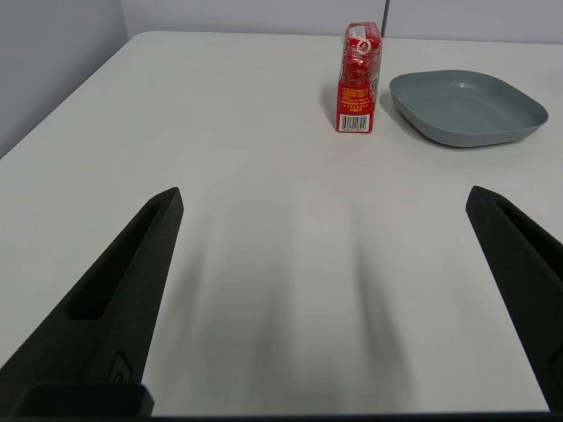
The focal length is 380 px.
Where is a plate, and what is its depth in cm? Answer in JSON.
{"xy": [465, 105], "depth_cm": 40.6}
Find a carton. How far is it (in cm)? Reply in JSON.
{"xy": [358, 75], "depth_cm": 32.0}
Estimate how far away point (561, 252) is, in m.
0.089
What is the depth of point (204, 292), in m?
0.221
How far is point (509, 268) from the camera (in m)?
0.099
